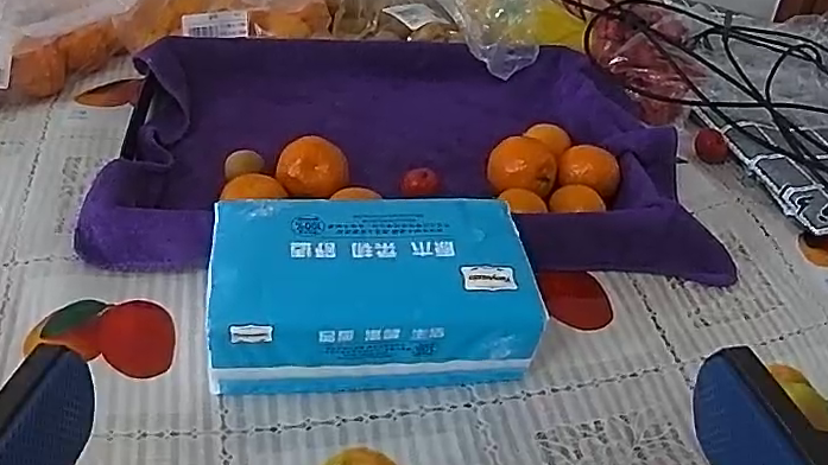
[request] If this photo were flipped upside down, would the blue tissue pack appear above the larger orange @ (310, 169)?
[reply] Yes.
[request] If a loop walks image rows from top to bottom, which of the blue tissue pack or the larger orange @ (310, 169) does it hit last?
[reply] The blue tissue pack.
